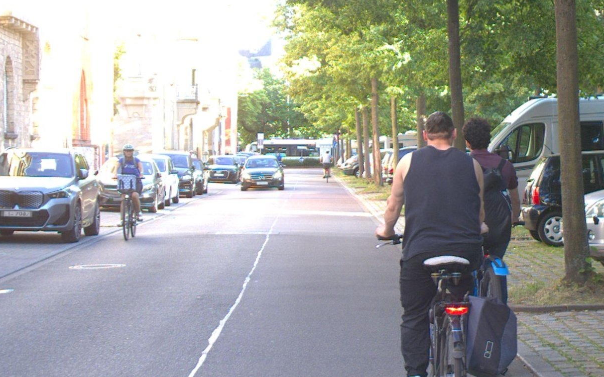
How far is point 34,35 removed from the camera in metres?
46.4

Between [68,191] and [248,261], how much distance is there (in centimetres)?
560

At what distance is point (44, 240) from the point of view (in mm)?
29183

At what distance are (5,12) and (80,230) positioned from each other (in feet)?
49.5

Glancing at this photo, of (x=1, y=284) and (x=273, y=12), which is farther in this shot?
(x=273, y=12)

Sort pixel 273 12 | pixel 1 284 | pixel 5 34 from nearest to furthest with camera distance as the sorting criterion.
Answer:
pixel 1 284 < pixel 5 34 < pixel 273 12

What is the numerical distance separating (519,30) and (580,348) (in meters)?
16.0

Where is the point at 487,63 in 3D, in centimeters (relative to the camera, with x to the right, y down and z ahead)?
(312, -210, 2864)

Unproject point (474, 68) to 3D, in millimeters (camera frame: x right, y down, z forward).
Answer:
(2951, -2041, 29153)

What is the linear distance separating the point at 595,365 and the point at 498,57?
16.8 m

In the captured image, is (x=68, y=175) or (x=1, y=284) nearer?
(x=1, y=284)

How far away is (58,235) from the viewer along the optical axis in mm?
30719

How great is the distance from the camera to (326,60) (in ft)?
215

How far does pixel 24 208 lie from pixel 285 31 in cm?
3825

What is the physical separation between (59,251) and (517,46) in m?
8.18

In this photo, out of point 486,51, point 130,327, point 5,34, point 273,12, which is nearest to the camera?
point 130,327

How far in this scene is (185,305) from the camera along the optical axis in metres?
17.5

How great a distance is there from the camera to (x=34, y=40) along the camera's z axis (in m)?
46.2

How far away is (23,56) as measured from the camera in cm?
4526

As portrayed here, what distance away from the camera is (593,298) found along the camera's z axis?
16413mm

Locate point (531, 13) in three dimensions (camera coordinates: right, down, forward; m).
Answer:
(3.87, -2.94, 28.71)

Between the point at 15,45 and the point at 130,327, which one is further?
the point at 15,45

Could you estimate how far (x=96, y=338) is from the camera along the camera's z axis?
14.2 m
